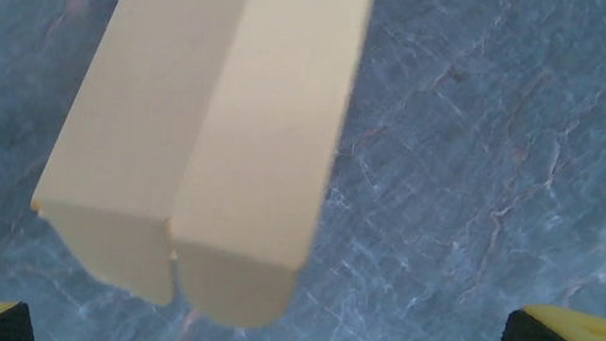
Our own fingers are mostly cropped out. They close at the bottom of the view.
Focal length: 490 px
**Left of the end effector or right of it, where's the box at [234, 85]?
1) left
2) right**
1)

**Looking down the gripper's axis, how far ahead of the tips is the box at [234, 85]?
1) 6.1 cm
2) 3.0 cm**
1)

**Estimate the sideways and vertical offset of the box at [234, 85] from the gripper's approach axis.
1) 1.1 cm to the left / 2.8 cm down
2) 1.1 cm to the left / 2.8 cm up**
2)

